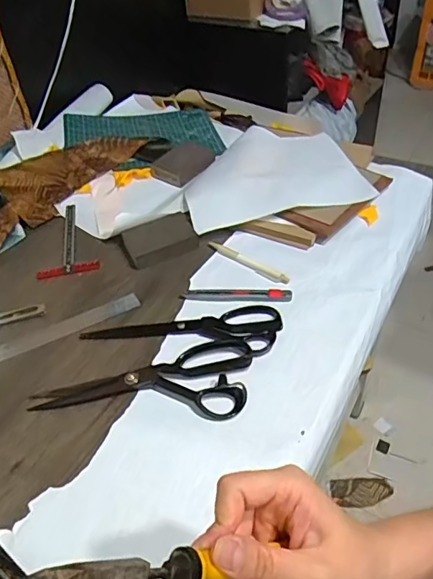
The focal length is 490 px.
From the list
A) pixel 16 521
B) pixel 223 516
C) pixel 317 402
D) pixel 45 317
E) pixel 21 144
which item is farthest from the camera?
pixel 21 144

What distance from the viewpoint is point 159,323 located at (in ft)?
2.040

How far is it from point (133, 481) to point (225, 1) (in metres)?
1.204

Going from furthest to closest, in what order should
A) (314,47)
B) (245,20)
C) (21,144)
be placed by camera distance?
(314,47) → (245,20) → (21,144)

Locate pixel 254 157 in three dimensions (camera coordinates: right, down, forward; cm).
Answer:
(6.2, -21.3, 79.2)

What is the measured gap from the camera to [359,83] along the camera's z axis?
65.82 inches

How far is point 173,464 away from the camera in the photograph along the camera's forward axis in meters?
0.481

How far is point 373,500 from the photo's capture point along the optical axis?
114.8 centimetres

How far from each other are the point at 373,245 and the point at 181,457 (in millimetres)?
406

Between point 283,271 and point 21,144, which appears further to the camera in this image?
point 21,144

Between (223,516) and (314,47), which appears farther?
(314,47)

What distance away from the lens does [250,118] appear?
1414mm

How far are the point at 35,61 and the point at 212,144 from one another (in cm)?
64.8

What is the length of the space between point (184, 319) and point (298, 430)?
199mm

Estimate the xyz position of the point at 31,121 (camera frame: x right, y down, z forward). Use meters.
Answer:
(-0.354, -0.320, 0.937)

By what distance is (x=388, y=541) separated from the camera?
0.307m

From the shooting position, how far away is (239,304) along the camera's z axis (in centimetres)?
62.5

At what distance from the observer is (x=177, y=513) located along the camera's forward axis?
0.452m

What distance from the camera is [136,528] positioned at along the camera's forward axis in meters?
0.448

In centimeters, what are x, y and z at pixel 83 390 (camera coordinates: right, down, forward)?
(-14.8, 11.3, 55.2)

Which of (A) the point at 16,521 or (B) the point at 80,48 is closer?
(A) the point at 16,521

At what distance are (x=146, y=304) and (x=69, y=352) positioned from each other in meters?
0.115

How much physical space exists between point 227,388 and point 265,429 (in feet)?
0.197
